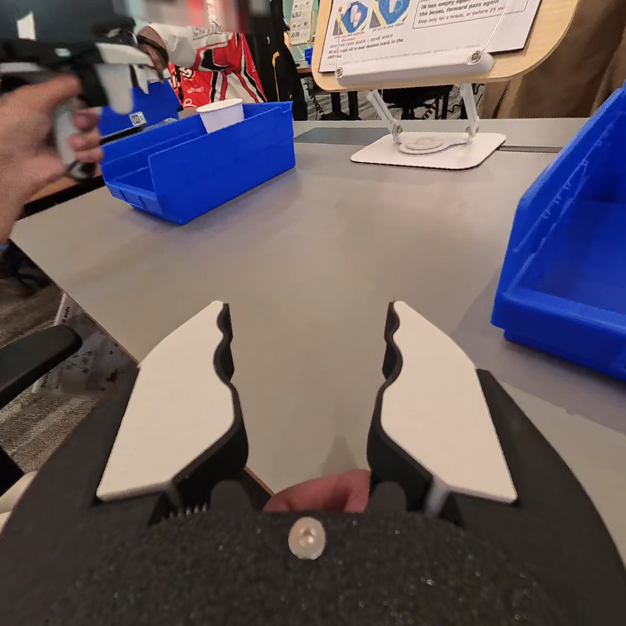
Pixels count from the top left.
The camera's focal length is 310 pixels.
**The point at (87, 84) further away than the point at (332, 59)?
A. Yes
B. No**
B

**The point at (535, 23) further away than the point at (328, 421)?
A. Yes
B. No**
A

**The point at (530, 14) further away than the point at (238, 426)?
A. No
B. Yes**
B

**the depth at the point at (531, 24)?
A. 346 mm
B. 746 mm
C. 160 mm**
A

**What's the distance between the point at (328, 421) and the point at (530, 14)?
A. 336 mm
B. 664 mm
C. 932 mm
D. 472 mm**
D

